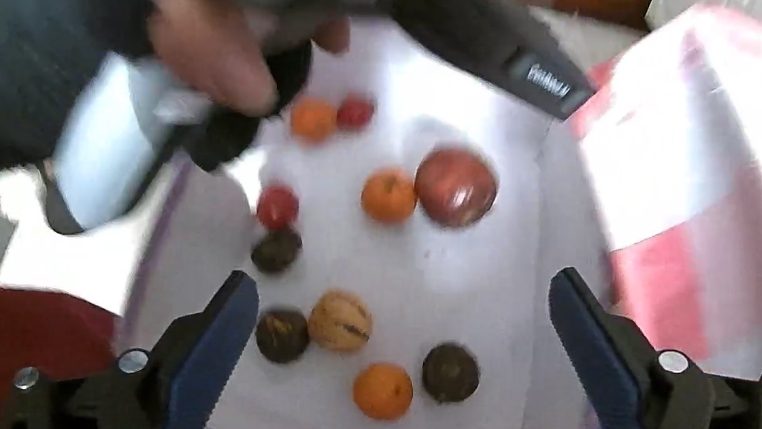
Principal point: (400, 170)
If the camera's axes are x right, y down, z forward, what are the coordinates of the striped melon relative to the camera, in cm?
(-4.7, 11.2, 28.7)
Relative to the camera, where is the pomegranate? Axes are x right, y down, z forward; units are cm.
(4.0, 1.7, 32.1)
